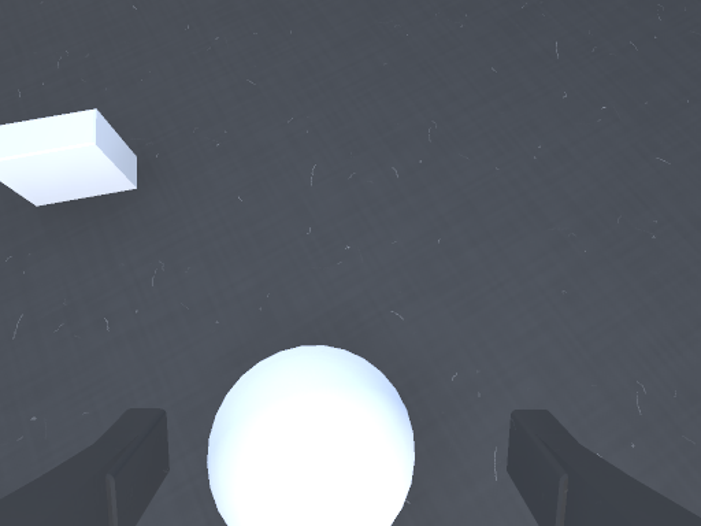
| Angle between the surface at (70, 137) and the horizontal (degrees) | 0 degrees |
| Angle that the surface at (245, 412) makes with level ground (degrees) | 36 degrees |
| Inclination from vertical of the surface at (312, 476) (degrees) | 80 degrees |
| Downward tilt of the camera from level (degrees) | 69 degrees |
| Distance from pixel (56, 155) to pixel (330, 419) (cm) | 16.5 cm |
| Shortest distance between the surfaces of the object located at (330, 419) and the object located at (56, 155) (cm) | 11.9 cm |
